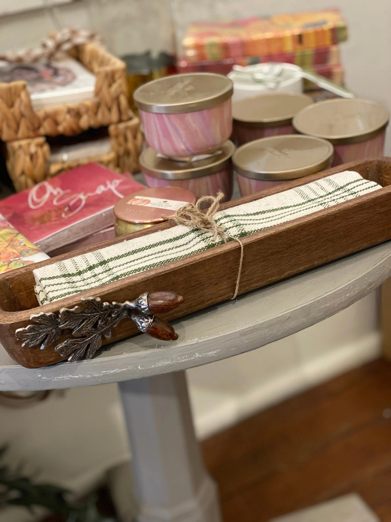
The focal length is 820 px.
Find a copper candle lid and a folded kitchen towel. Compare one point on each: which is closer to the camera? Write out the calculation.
Copper candle lid: pixel (283, 157), depth ≈ 89.8 cm
Folded kitchen towel: pixel (192, 238), depth ≈ 79.2 cm
Comparison: 79.2 < 89.8
Closer: folded kitchen towel
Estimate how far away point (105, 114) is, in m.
1.046
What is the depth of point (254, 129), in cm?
100.0
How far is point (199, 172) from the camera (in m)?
0.902
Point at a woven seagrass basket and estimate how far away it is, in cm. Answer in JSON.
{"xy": [39, 152], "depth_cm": 102.5}
